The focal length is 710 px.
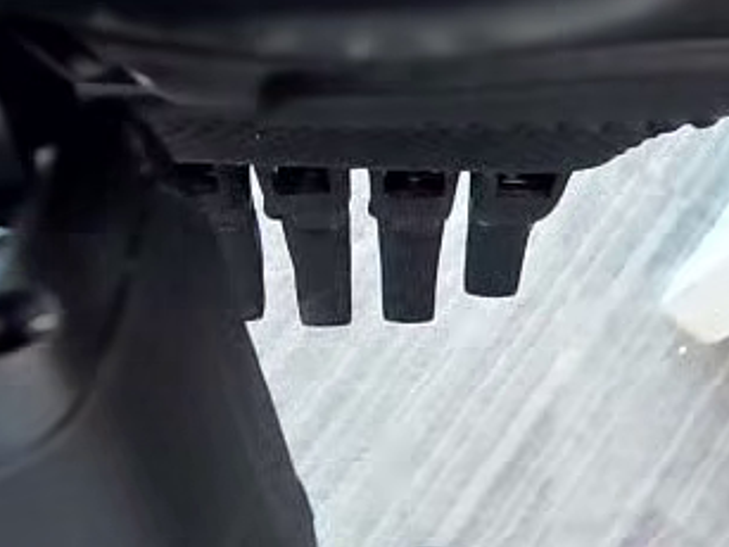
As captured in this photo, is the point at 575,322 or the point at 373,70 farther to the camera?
the point at 575,322

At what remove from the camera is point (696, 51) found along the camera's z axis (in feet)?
0.202

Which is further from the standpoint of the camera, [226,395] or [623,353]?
[623,353]

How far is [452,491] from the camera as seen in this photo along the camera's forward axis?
59.7 cm

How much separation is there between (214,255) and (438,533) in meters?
0.568

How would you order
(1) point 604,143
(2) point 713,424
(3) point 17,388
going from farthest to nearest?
1. (2) point 713,424
2. (1) point 604,143
3. (3) point 17,388

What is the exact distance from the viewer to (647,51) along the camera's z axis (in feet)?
0.203

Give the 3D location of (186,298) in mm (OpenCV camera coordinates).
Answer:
(-16, 2, 66)

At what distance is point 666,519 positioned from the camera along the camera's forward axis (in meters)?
0.585

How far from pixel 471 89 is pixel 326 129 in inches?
0.65

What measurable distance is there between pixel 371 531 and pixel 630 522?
0.209 m

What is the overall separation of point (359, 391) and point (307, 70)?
56.2cm

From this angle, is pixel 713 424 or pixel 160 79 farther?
pixel 713 424

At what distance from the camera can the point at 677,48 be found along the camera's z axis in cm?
6.2

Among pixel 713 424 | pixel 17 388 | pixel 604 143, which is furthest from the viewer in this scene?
pixel 713 424

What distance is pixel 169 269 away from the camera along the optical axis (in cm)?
6.5

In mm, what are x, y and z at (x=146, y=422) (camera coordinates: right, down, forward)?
(-18, 12, 61)

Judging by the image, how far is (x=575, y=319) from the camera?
60.8cm

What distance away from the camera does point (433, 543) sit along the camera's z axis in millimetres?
593

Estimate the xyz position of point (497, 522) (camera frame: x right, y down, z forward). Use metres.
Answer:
(0.108, 0.200, 0.592)

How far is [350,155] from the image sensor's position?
8.6cm

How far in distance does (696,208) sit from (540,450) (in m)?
0.252

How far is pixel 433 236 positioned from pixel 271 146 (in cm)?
7.0
